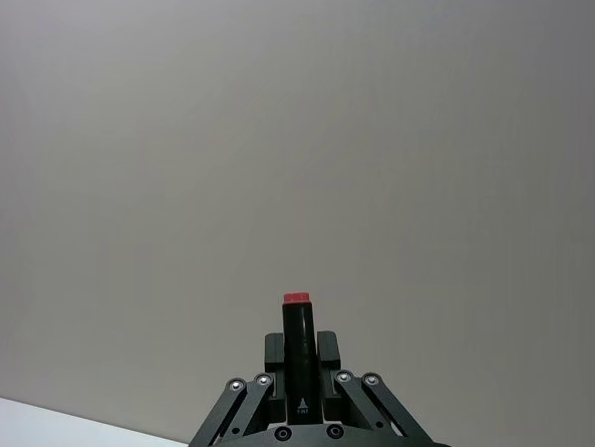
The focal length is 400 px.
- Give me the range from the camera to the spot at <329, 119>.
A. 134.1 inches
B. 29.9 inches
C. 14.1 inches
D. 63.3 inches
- C
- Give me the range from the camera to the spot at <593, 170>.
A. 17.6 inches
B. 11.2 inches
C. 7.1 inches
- B
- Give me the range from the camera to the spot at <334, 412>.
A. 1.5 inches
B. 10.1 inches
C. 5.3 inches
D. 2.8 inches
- C
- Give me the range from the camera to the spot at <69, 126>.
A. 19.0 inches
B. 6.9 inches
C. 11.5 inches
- A
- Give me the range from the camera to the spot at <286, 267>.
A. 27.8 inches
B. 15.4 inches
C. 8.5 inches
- B
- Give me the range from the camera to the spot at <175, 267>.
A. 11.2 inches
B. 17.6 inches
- B
